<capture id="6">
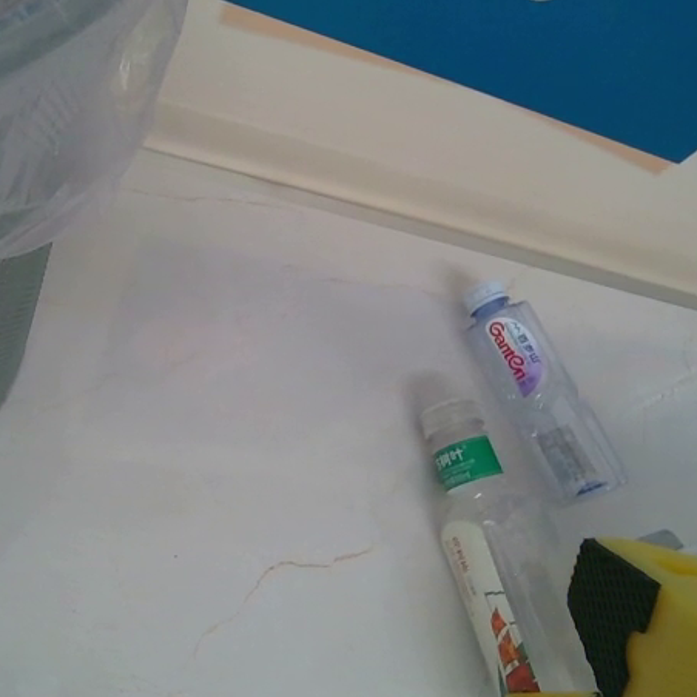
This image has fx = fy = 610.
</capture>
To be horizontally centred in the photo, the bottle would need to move left.
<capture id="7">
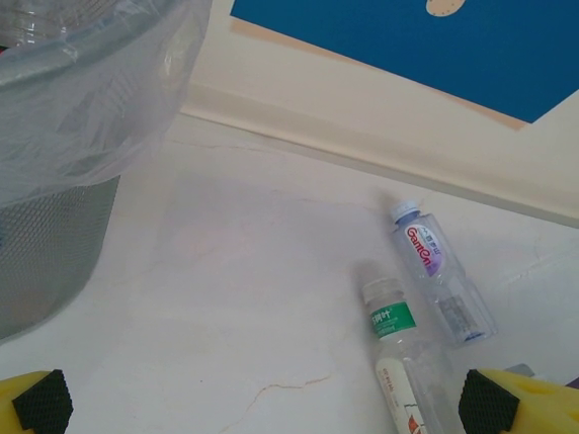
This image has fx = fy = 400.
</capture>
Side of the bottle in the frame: right.
